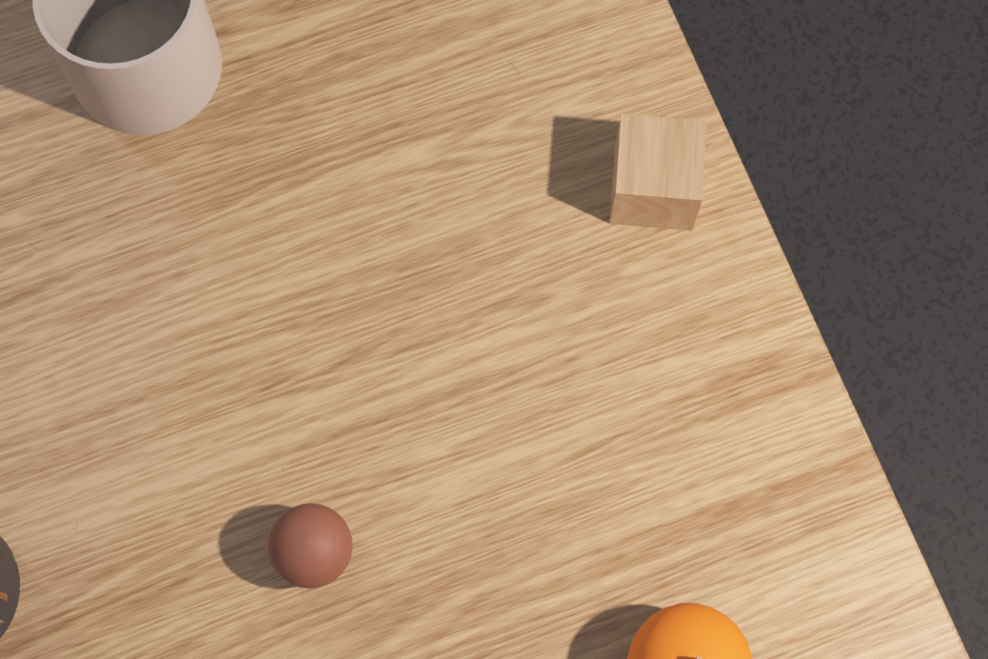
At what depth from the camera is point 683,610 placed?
0.793m

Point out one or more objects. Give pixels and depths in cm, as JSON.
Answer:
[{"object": "cube", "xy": [658, 172], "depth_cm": 86.0}]

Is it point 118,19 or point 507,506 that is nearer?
point 507,506

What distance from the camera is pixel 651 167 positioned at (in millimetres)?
861

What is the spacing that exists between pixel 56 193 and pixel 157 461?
16.3 centimetres

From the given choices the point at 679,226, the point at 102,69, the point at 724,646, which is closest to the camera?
the point at 724,646

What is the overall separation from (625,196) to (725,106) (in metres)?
0.902

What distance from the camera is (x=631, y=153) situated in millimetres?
863

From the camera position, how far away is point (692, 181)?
859 mm

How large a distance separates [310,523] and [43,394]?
0.561ft

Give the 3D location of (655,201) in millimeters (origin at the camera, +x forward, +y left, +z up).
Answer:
(862, -85, 67)

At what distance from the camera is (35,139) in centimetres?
91.3

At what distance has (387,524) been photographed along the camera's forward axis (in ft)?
2.790

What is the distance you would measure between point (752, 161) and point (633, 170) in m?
0.878

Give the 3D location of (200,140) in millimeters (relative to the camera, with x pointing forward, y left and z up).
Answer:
(913, 163, 105)

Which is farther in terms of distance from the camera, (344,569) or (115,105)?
(115,105)

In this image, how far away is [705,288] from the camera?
2.917 ft

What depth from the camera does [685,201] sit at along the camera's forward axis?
0.860 meters
